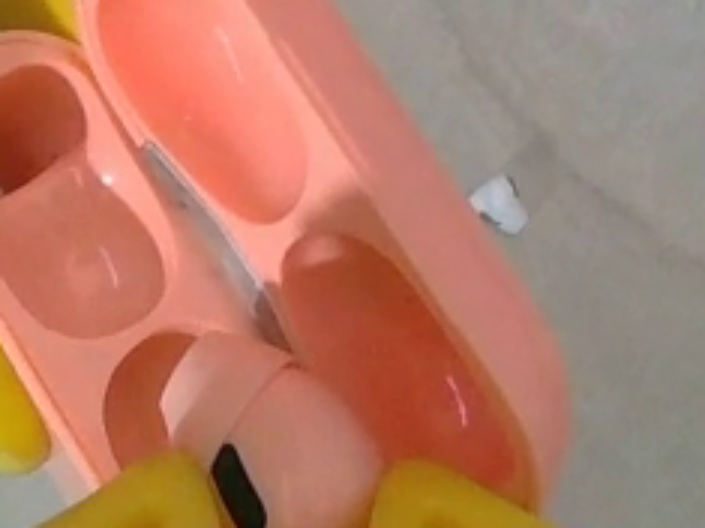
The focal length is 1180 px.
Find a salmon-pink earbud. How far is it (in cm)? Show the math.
Position in the image: (295, 463)
Endpoints: (215, 481), (358, 420)
Size in pixels = sqrt((358 - 215)^2 + (481 - 420)^2) = 155 px
Real size: about 1.2 cm
Distance from the camera = focal length * real size / size in pixels = 1180 * 1.2 / 155 = 9.1 cm
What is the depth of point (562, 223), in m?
0.460
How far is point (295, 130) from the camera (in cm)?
9.3
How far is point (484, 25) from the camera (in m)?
0.508
